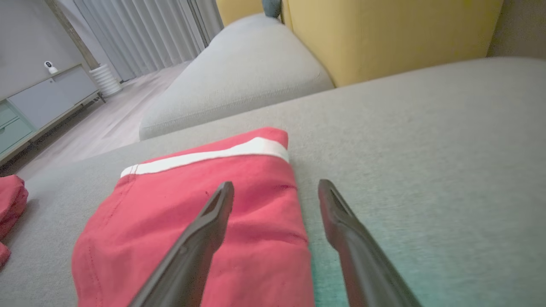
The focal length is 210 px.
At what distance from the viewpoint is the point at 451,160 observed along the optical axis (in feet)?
0.553

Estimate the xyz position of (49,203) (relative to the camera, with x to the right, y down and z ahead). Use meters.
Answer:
(-0.324, 0.047, 0.291)

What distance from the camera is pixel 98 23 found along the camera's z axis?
2.931m

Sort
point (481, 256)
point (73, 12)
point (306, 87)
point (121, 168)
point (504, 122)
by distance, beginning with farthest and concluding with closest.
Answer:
point (73, 12), point (306, 87), point (121, 168), point (504, 122), point (481, 256)

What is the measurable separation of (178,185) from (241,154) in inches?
2.01

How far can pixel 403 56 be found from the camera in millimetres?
414

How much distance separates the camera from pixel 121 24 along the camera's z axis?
2.960 m

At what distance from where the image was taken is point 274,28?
114.7 centimetres

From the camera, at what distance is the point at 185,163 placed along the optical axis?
169 millimetres

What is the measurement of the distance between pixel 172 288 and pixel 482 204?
18.7cm

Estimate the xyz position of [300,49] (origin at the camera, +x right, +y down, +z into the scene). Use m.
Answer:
(0.092, -0.411, 0.709)

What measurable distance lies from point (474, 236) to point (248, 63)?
66.5 centimetres

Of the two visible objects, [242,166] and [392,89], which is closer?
[242,166]

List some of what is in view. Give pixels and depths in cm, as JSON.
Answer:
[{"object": "low cabinet", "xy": [38, 107], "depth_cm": 180.7}]

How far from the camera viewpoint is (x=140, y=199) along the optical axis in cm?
15.4

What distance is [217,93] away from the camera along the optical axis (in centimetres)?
55.1

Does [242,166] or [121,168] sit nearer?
[242,166]

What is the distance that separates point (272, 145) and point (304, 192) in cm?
4.9
